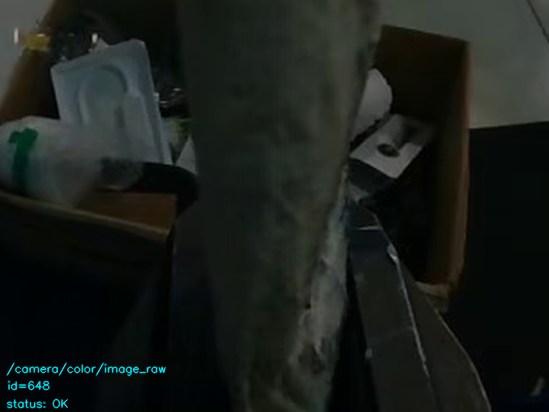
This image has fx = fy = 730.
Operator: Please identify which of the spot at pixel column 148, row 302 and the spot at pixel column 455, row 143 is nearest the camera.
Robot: The spot at pixel column 148, row 302, I think.
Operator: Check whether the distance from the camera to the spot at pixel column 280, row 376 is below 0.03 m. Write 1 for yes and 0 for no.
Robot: 0
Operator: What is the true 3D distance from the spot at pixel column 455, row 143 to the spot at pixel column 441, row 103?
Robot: My estimate is 0.094 m.
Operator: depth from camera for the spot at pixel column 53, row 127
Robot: Depth: 0.588 m.
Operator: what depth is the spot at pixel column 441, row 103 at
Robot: Depth: 0.724 m.
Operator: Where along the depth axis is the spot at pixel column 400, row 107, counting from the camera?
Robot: About 0.746 m.
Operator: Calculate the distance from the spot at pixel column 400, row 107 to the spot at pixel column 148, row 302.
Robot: 0.696 m
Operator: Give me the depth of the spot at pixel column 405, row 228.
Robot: Roughly 0.676 m.
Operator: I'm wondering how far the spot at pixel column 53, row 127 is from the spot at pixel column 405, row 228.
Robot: Looks like 0.332 m.
